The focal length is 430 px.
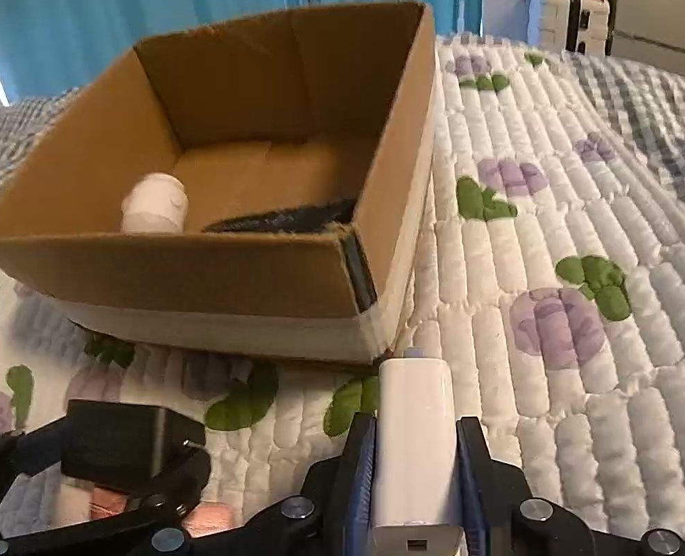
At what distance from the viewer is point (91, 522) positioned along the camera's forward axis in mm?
107

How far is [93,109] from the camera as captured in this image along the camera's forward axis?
0.798ft

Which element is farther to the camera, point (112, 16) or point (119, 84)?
point (112, 16)

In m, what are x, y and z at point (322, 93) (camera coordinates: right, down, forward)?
(-0.018, -0.129, 0.281)

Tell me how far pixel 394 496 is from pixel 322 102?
267mm

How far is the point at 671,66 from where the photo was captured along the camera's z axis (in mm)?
1129

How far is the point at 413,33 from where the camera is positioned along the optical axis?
22.7cm

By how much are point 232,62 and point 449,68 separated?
0.642 feet

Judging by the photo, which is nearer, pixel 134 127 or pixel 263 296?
pixel 263 296

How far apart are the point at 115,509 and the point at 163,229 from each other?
0.164m

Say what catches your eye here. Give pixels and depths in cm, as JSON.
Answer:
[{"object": "white power bank", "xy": [417, 454], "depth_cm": 9.5}, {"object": "quilted bed", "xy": [659, 406], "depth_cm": 11.3}, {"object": "white jar", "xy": [157, 205], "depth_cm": 25.4}]

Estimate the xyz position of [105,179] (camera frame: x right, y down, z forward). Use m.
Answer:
(-0.171, -0.072, 0.265)

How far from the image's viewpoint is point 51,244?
5.75 inches

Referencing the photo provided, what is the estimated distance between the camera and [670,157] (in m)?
0.242

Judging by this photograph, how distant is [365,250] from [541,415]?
9.7 cm

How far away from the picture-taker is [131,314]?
183mm

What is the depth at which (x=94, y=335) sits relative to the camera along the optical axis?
0.257 m

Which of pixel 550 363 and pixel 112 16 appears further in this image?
pixel 112 16
